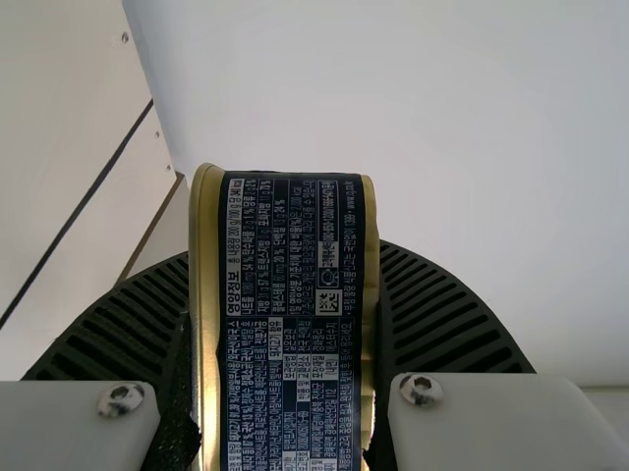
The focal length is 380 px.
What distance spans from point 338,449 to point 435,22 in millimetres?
569

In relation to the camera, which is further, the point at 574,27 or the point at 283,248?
the point at 574,27

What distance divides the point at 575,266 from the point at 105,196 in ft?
3.423

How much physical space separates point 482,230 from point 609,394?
2.579 feet

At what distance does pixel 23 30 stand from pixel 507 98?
67.4 cm

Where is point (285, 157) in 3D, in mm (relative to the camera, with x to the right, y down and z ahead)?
(-62, -153, 816)

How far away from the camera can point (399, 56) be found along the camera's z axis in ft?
1.895

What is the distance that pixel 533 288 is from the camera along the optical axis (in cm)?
100.2

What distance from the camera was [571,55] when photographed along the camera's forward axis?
1.785ft

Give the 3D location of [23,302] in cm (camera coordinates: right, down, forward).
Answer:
(-45.9, 11.6, 59.7)

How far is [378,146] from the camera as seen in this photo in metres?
0.735

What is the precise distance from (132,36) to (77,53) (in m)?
0.134

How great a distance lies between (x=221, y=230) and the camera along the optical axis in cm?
9.5

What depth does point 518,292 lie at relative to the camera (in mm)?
1027

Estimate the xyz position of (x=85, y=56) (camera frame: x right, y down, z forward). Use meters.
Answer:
(-0.334, -0.252, 0.551)

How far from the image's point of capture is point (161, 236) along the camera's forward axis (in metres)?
0.989

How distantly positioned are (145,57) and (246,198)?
73.0cm

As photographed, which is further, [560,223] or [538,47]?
[560,223]

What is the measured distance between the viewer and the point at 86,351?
0.261 feet

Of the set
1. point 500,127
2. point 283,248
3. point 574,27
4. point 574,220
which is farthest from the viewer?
point 574,220

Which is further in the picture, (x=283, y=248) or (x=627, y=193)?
(x=627, y=193)

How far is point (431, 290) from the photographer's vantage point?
0.099m

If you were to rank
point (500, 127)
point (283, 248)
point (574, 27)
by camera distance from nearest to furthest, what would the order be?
point (283, 248)
point (574, 27)
point (500, 127)
